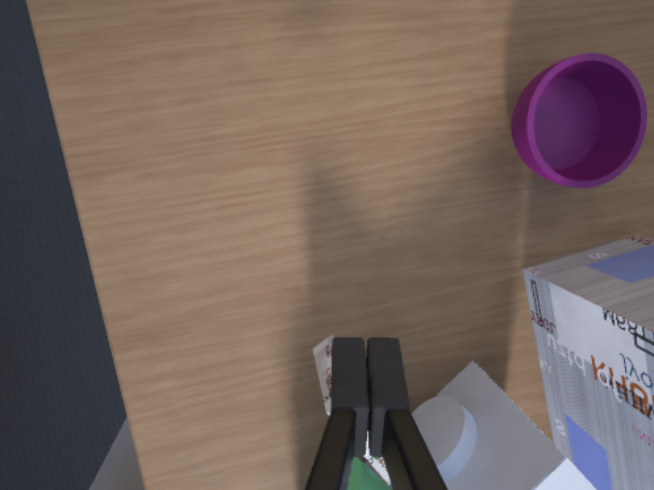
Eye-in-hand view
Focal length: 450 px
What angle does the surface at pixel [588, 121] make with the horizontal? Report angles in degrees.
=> 0 deg.
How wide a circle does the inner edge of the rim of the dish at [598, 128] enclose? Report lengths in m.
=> 0.054 m.
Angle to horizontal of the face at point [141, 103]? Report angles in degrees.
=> 0 deg.
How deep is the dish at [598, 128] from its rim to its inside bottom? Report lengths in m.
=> 0.021 m.
